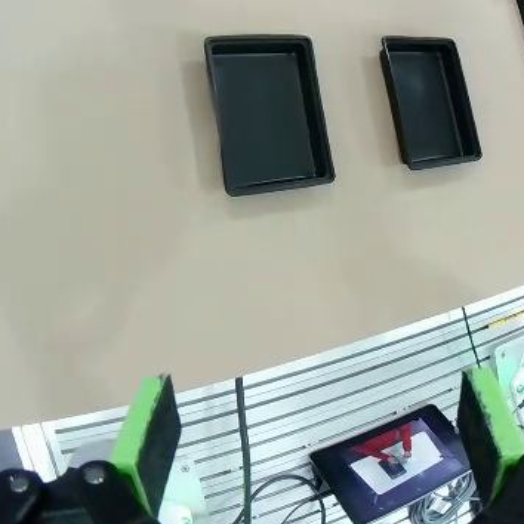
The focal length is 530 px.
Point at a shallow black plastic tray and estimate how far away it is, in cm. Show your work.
Position in the image: (264, 79)
Edges: (217, 117), (320, 103)
Size in pixels = sqrt((320 - 217)**2 + (117 - 103)**2) = 104 px
Physical size ~ 12.8 cm
Depth = focal length * physical size / size in pixels = 530 * 12.8 / 104 = 65.2 cm
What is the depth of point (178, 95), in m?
0.59
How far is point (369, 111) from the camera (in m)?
0.71
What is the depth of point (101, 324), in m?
0.54
